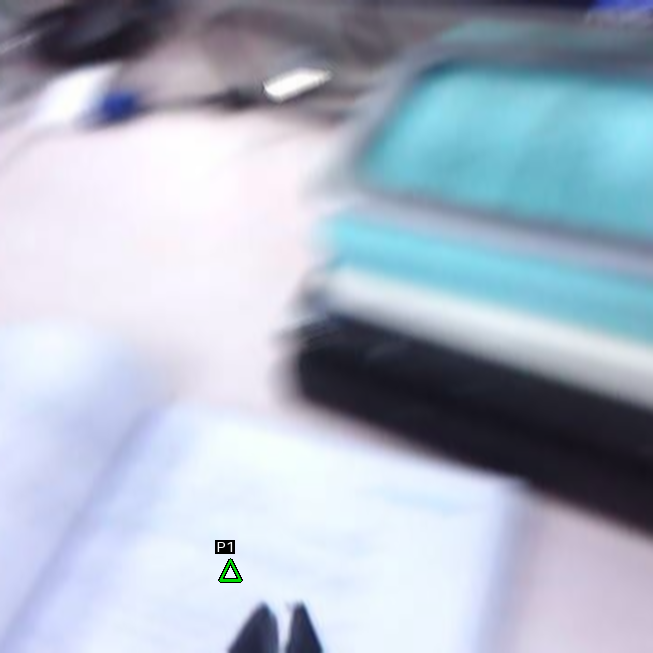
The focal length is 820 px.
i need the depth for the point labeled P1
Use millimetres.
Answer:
360
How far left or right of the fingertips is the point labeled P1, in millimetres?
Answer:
left 53
